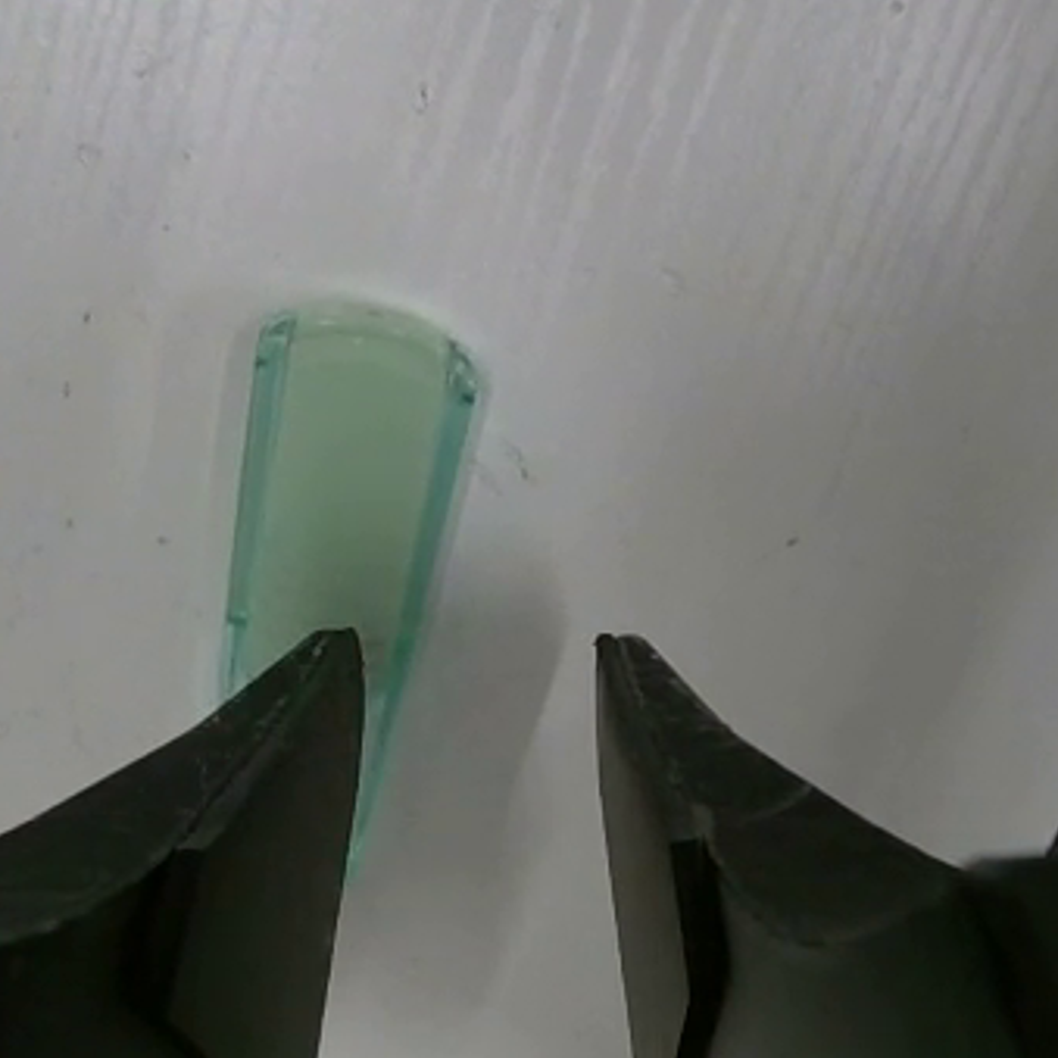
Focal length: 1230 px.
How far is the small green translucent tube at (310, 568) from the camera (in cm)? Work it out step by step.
Actual span ≈ 2.7 cm
Edges: (235, 551), (429, 597)
Span in pixels = √((429 − 235)² + (597 − 551)²) = 199 px
Depth = focal length × actual span / span in pixels = 1230 × 2.7 / 199 = 16.7 cm
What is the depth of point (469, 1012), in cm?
19.0
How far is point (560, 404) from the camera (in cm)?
16.0
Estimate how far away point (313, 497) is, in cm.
16.3
